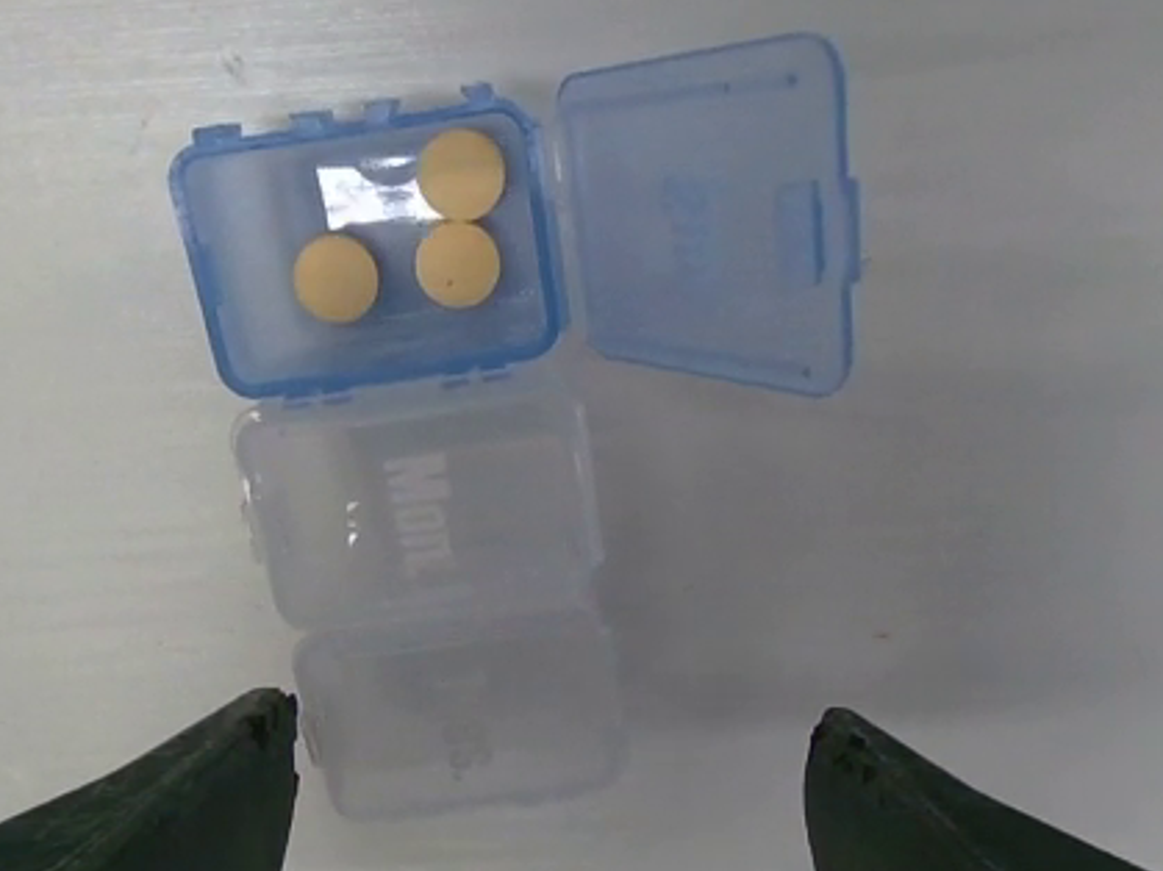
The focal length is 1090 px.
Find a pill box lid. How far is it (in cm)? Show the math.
Position in the image: (706, 162)
Endpoints: (694, 54), (731, 377)
Apparent span = sqrt((731 - 694)^2 + (377 - 54)^2) = 325 px
True span ≈ 3.9 cm
Distance = focal length * true span / apparent span = 1090 * 3.9 / 325 = 13.1 cm
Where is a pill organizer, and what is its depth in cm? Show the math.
Position in the image: (409, 447)
Endpoints: (501, 98), (608, 774)
Apparent span = sqrt((608 - 501)^2 + (774 - 98)^2) = 684 px
True span ≈ 9.6 cm
Distance = focal length * true span / apparent span = 1090 * 9.6 / 684 = 15.3 cm
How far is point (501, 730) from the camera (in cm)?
16.5
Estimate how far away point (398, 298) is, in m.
0.137
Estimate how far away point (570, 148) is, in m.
0.130
